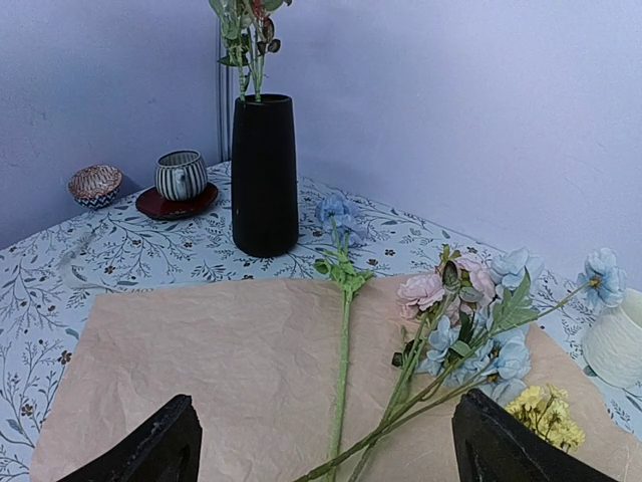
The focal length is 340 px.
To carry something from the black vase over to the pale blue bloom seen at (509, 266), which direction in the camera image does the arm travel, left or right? right
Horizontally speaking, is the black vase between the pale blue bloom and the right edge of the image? no
